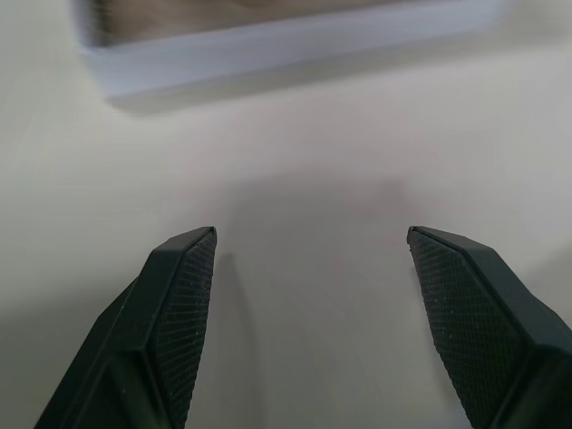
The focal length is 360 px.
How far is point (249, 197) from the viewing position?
118 mm

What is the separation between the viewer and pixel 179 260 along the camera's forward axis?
73 mm

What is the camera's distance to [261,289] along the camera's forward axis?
4.23 inches

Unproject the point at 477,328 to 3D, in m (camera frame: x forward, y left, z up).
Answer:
(0.068, -0.036, -0.022)

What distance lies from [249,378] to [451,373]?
5.1cm

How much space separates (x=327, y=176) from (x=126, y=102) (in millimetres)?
77

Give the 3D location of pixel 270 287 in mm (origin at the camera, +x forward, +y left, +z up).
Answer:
(108, 5, -22)

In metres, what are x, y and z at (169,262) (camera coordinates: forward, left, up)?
(0.071, 0.023, -0.010)

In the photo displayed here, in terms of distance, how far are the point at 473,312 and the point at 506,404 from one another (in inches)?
0.63

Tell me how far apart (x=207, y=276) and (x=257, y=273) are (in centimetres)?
2.1

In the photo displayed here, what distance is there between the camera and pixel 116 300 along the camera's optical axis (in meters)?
0.064

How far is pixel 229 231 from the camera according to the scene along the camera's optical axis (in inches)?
4.47

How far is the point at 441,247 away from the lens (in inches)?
3.28

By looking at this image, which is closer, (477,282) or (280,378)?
(477,282)

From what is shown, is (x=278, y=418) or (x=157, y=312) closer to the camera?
(x=157, y=312)

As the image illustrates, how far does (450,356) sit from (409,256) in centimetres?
3.6

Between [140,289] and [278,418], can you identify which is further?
[278,418]

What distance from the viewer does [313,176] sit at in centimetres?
12.3

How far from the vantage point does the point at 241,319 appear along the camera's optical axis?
104mm

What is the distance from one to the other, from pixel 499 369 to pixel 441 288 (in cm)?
2.3

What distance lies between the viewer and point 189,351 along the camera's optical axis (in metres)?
0.073
